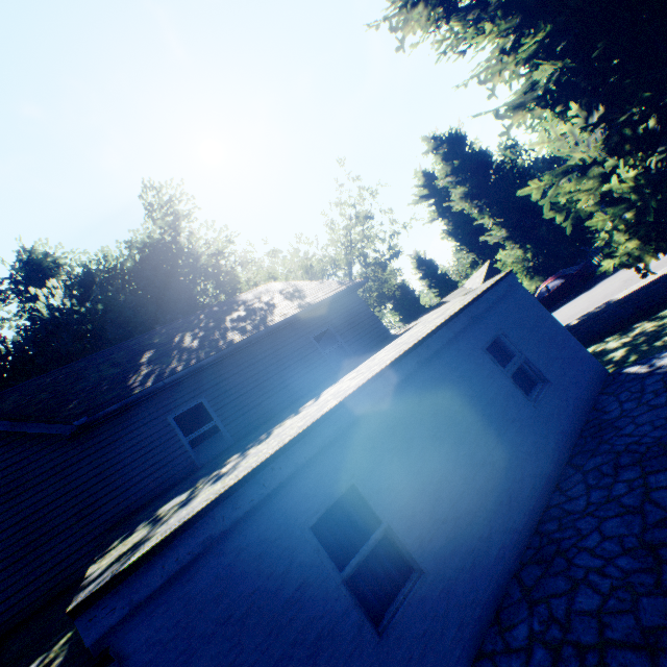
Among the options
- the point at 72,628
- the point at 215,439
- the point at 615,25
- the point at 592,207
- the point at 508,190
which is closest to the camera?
the point at 72,628

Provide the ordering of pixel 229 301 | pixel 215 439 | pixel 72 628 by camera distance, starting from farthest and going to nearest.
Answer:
pixel 215 439, pixel 229 301, pixel 72 628

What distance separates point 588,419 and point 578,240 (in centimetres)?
2122

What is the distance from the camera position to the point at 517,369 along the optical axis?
758 cm

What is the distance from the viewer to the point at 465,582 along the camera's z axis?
14.8 ft

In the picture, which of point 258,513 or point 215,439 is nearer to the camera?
point 258,513

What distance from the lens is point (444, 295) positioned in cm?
5809

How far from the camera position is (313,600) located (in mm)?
3807

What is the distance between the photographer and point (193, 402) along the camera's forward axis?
30.1 feet

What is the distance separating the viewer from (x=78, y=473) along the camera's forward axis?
297 inches

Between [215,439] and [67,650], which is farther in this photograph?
[215,439]

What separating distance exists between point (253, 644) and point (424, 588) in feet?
7.13

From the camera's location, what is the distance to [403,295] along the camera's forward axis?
2079 inches

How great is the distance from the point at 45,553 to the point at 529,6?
1544 centimetres

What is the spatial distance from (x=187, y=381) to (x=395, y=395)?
6.42 m

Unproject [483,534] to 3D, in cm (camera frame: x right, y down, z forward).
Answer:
(222, 298, 496)

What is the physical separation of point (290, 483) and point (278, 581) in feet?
3.37

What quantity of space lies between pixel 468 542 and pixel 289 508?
2.70 m

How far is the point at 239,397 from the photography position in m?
9.72

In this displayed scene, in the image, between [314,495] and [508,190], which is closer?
[314,495]

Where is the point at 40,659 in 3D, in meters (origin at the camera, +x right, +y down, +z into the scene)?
(-3.36, 3.73, 3.81)

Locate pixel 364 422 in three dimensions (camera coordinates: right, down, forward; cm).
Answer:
(48, 138, 517)

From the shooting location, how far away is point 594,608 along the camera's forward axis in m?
3.62
